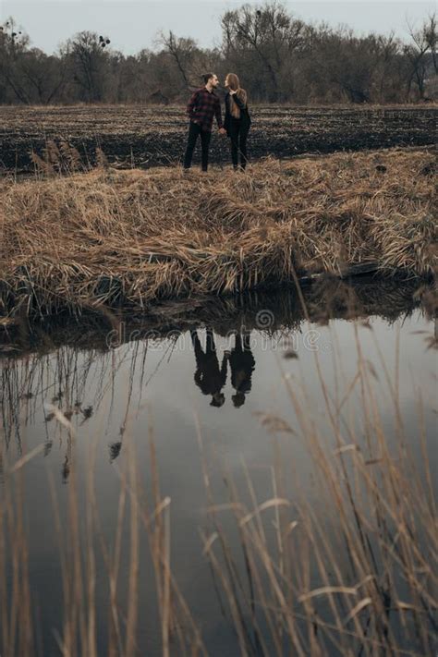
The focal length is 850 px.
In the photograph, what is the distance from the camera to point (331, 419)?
3.45 m

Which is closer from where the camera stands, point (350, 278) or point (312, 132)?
point (350, 278)

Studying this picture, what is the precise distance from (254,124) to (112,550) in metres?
22.8

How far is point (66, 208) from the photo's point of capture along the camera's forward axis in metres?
10.1

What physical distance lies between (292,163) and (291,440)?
33.2 ft

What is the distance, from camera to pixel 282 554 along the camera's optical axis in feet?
10.4

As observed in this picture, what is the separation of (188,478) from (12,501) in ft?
3.18

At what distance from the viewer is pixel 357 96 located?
4678cm

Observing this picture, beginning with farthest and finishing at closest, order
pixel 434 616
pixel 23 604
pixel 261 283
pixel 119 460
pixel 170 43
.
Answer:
pixel 170 43
pixel 261 283
pixel 119 460
pixel 434 616
pixel 23 604

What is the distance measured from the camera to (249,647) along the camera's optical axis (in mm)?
3311

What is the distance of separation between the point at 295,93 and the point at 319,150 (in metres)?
32.7

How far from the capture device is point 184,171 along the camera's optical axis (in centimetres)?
1319

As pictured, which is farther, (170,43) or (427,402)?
(170,43)

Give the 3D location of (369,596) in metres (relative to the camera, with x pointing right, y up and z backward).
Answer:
(0.56, -1.01, -3.18)

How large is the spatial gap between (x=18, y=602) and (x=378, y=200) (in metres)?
8.72

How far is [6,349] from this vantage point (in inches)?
280

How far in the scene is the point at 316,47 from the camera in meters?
54.9

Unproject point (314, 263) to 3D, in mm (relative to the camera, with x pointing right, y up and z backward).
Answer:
(1026, 694, -9070)

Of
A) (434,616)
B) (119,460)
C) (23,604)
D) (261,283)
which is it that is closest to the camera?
(23,604)

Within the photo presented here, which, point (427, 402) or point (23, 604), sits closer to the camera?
point (23, 604)

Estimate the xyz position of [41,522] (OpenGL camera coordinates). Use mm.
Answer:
(-911, -994, -4332)

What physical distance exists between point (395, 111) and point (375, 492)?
33048 millimetres

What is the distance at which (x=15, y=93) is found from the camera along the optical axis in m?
55.9
